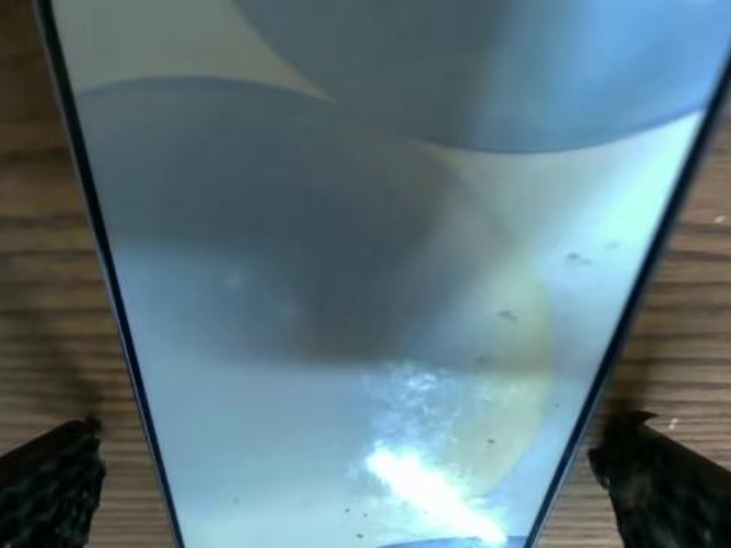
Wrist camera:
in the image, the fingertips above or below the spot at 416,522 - above
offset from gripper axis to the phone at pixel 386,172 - 0.7 cm to the right, 5.5 cm up
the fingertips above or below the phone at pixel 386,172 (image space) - below
